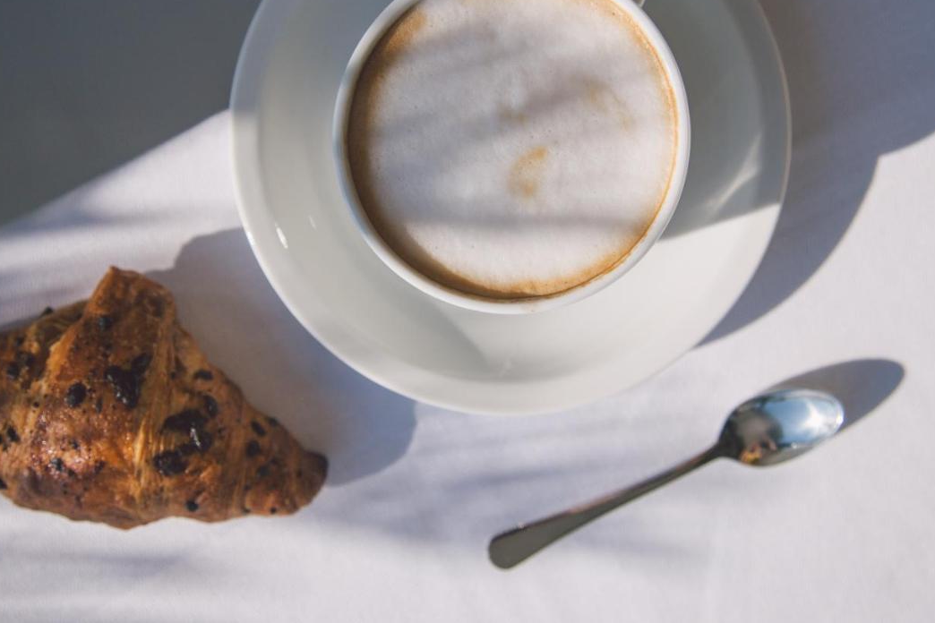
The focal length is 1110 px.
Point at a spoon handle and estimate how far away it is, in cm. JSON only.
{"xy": [581, 514], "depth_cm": 32.7}
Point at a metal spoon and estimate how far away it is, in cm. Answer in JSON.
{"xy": [737, 440], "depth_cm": 32.8}
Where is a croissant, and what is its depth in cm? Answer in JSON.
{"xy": [102, 415], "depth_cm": 30.7}
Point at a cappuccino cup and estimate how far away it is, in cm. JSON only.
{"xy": [516, 127], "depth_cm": 28.0}
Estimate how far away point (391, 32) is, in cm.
28.0
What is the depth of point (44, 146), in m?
0.345
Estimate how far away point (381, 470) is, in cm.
33.8
